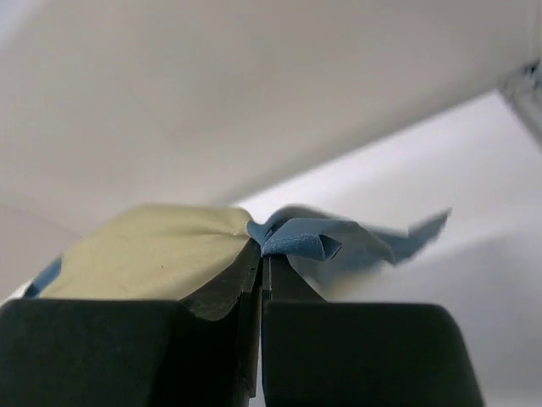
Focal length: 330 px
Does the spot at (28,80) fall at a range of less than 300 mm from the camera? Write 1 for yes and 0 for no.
0
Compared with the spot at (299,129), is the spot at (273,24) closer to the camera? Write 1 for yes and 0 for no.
1
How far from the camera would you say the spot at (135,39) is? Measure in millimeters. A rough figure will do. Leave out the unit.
529
